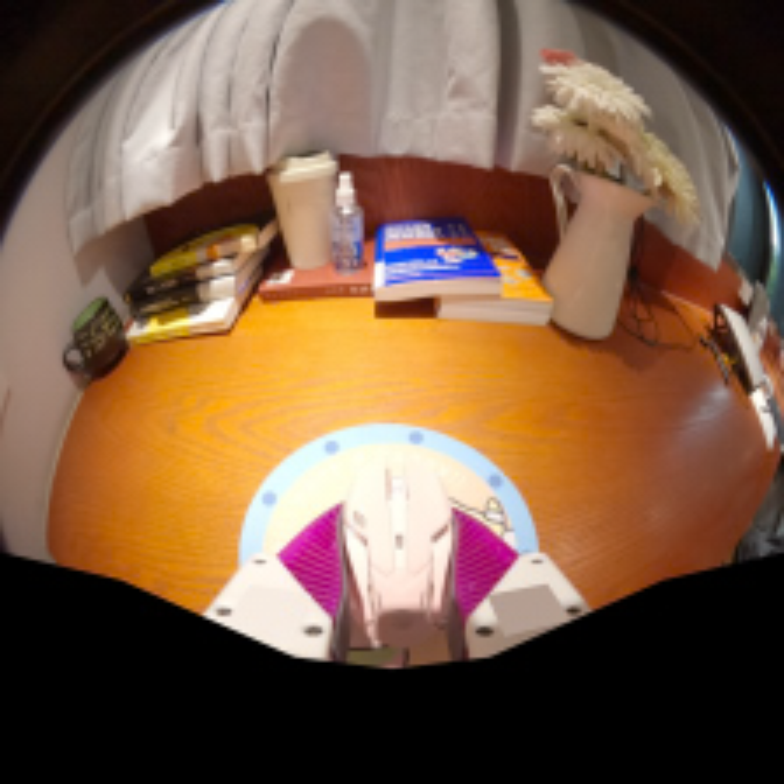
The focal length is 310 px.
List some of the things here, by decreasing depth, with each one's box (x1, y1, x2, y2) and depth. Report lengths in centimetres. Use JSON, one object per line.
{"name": "black cable", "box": [620, 217, 700, 350], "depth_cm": 37.8}
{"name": "red book", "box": [259, 252, 374, 301], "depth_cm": 37.8}
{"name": "blue book", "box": [374, 217, 504, 301], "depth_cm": 34.8}
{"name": "yellow book", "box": [438, 231, 553, 326], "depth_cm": 33.0}
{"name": "yellow book", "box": [150, 224, 259, 276], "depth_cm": 32.7}
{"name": "clear spray bottle", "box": [332, 172, 364, 273], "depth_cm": 32.1}
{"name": "white pitcher vase", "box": [542, 164, 654, 340], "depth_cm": 29.8}
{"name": "white cup with lid", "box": [266, 154, 336, 270], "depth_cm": 29.2}
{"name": "round blue placemat", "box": [238, 424, 539, 564], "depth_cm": 19.7}

